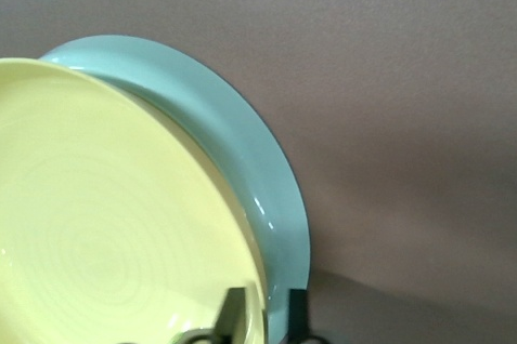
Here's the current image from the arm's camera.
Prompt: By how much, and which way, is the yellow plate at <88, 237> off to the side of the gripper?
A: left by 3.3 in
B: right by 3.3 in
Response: A

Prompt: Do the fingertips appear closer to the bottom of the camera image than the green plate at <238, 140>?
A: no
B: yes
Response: B

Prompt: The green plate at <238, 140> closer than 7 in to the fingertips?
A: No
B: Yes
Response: B

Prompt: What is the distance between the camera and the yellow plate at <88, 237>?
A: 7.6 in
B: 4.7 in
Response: A

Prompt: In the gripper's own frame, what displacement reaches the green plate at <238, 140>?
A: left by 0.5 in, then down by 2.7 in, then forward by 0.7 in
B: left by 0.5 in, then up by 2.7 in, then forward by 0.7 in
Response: B

